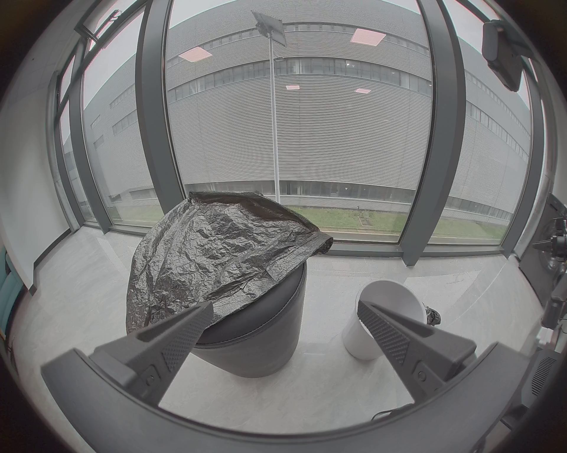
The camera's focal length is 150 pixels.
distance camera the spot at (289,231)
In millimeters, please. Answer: Estimated at 265 millimeters.
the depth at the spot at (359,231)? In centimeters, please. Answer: It's about 88.0 centimeters away.
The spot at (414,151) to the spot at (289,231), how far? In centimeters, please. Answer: Best guess: 82.9 centimeters.
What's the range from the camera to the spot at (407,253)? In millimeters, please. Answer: Roughly 752 millimeters from the viewpoint.
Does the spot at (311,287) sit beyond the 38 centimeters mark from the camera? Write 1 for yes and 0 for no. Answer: 1
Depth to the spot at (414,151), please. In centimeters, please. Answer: It's 57.8 centimeters away.
